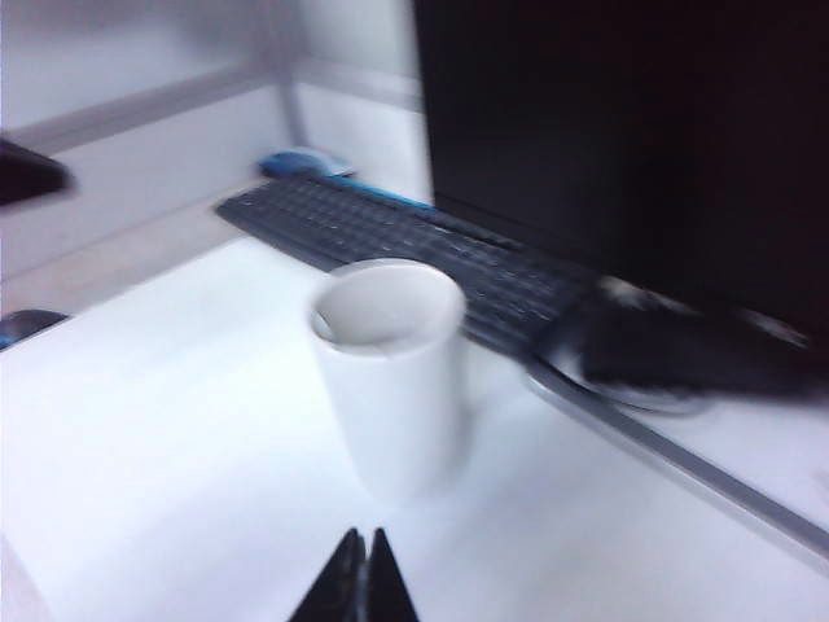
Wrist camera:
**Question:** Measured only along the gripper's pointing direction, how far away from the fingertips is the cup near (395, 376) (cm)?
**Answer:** 16.1

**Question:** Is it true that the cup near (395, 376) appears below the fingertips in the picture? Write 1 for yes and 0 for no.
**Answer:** 0

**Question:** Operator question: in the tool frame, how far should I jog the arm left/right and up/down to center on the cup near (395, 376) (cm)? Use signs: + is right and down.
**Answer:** -0.7, 9.3

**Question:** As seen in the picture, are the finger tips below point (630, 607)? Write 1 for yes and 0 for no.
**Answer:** 0

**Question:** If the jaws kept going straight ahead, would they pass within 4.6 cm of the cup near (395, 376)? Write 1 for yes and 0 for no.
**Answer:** 0

